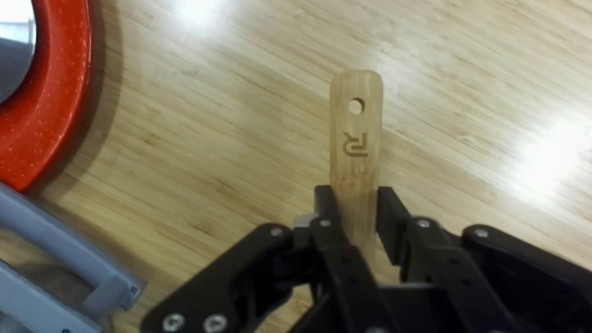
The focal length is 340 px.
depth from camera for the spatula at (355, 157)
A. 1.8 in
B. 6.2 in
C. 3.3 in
B
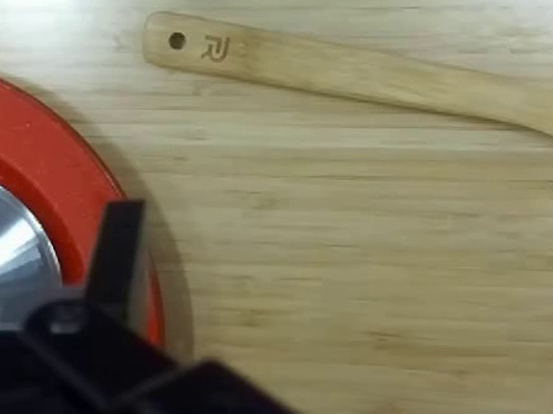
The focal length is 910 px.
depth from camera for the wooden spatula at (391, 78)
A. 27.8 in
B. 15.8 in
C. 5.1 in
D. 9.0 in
B
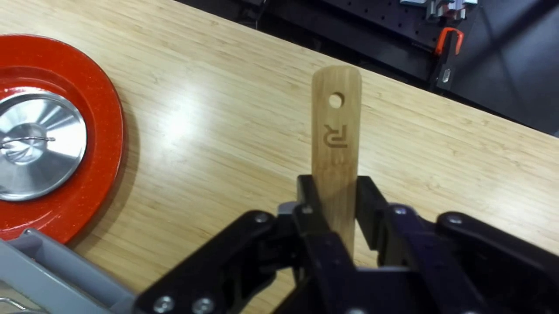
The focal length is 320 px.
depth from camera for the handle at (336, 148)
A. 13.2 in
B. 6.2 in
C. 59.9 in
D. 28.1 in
B
